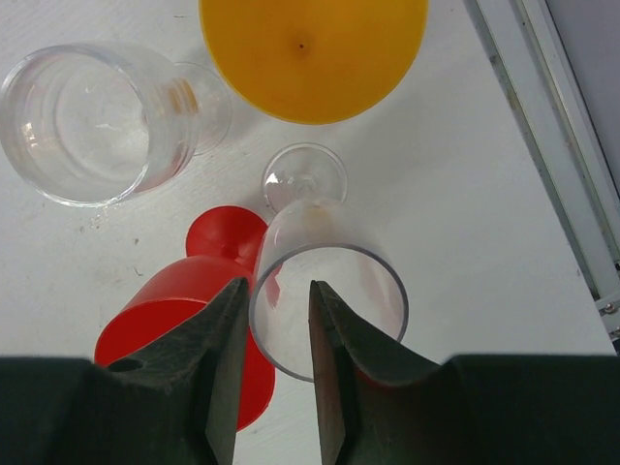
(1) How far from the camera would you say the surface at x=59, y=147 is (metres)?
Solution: 0.151 metres
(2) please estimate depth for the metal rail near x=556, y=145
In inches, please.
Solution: 14.0 inches
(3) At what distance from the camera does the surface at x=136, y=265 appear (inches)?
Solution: 13.8 inches
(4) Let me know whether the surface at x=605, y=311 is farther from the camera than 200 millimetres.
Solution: yes
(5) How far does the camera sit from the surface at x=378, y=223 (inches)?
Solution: 14.0 inches
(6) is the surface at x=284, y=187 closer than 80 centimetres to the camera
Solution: yes
